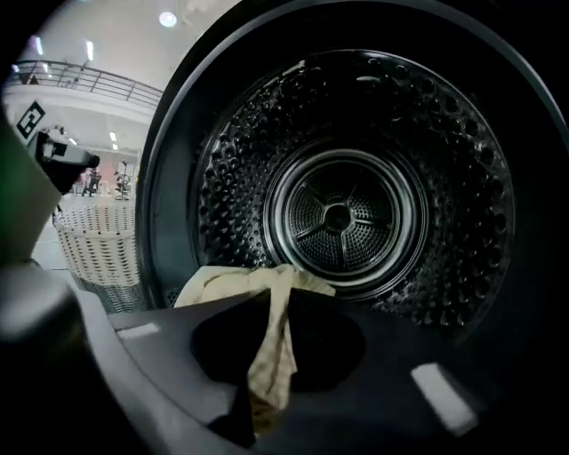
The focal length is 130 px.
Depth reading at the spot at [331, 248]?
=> Maybe 44.4 cm.
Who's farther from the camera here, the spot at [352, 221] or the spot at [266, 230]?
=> The spot at [266, 230].
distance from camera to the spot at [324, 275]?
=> The depth is 43.5 cm.
